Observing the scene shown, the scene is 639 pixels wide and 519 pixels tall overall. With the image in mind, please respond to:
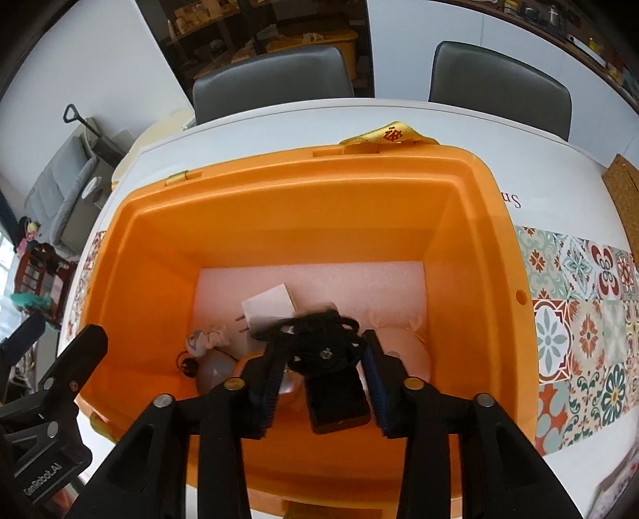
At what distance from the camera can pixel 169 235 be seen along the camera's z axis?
0.658 feet

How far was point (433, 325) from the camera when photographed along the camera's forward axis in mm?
198

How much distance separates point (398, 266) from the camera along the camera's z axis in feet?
0.770

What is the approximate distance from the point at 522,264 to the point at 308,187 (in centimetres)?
13.0

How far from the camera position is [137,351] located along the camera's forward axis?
17.1cm

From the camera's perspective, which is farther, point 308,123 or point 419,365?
point 308,123

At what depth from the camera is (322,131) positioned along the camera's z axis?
365 mm

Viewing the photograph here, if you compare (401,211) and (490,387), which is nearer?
(490,387)

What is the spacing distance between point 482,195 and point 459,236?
32 millimetres

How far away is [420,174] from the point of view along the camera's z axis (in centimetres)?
13.3

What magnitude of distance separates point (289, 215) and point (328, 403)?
0.130 metres

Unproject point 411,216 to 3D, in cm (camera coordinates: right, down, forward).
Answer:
(6.4, -4.2, 16.7)

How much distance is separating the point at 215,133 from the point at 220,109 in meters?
0.084

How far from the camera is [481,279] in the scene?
0.350ft

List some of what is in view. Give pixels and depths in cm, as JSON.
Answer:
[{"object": "orange bin", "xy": [475, 223], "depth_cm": 11.5}]

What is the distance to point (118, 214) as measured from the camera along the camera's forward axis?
0.159 m

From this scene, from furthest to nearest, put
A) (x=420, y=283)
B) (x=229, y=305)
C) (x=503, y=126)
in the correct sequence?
(x=503, y=126) > (x=229, y=305) > (x=420, y=283)

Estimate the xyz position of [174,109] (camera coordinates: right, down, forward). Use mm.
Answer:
(-971, -1079, 1118)
